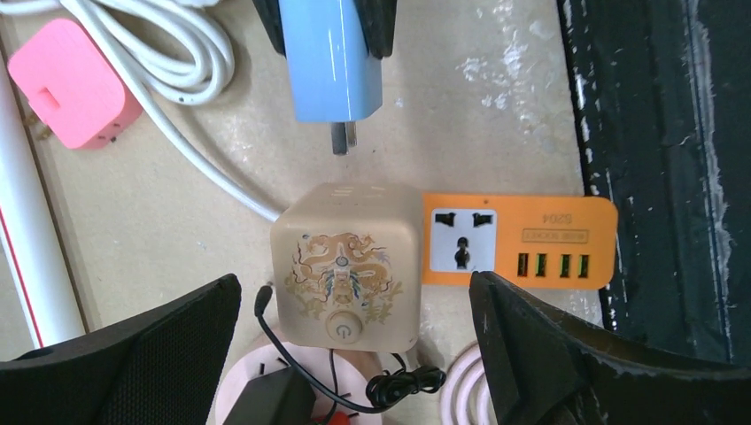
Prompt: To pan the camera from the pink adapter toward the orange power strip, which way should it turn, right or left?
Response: right

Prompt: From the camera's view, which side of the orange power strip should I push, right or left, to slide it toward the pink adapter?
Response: right

